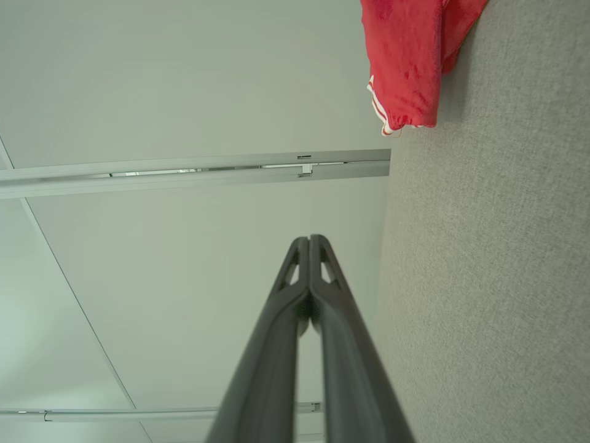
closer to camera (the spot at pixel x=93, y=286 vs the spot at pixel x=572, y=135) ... The spot at pixel x=572, y=135
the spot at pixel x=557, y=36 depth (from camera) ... 122 mm
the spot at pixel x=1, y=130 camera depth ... 604 mm
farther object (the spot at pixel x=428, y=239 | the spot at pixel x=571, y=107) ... The spot at pixel x=428, y=239
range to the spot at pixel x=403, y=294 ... 315 mm
